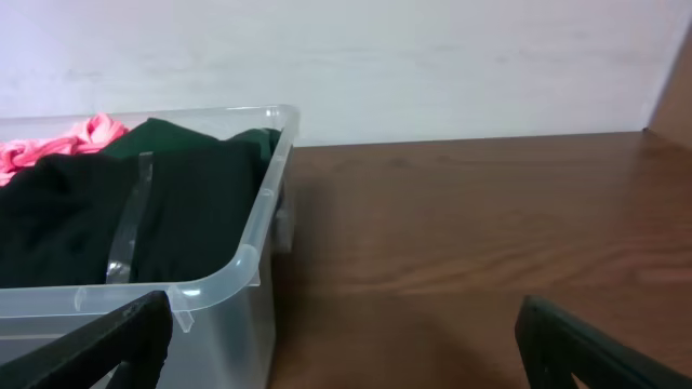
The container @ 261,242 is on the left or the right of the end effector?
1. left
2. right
1
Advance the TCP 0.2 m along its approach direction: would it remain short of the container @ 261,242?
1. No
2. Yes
1
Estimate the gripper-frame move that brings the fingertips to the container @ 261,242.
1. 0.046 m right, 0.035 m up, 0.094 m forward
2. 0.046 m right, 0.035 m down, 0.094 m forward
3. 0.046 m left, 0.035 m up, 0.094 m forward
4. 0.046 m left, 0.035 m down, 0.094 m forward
4
